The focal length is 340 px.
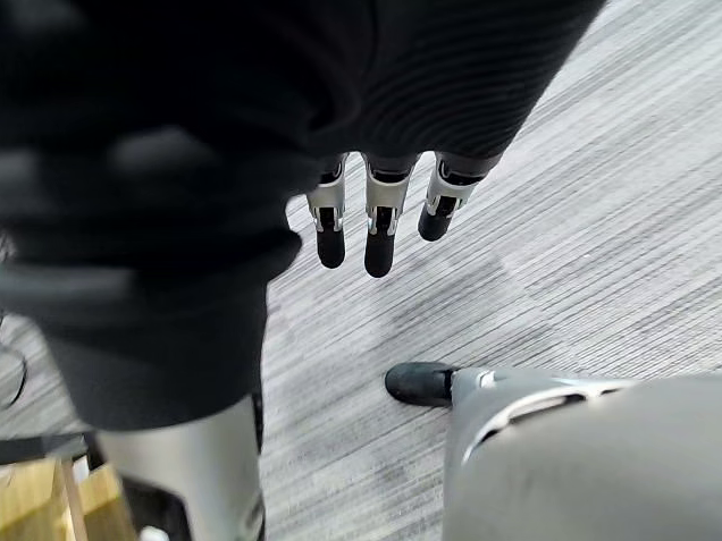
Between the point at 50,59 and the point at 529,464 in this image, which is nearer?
the point at 50,59

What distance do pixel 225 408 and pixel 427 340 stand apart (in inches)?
20.63

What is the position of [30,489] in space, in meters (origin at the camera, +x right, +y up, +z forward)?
(-0.376, -0.249, 0.362)

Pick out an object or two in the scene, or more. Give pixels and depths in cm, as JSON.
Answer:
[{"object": "grey striped floor", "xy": [565, 225], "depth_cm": 54.3}]

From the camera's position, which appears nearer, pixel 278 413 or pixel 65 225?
pixel 65 225

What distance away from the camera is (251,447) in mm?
69

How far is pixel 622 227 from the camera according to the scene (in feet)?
1.699

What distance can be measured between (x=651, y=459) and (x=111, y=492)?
566 mm

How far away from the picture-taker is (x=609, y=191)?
538 millimetres

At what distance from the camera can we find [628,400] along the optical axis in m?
0.139

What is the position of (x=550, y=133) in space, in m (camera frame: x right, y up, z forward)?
(0.314, 0.229, 0.589)

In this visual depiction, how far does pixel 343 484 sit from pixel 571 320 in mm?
431

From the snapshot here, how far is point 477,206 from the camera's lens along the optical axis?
1.947ft

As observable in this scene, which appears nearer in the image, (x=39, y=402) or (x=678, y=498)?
(x=678, y=498)

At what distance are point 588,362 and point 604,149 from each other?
1.094ft

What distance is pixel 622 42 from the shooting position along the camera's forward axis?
59.4cm

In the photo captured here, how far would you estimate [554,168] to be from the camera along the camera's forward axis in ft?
1.875

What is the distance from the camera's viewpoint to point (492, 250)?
0.567m
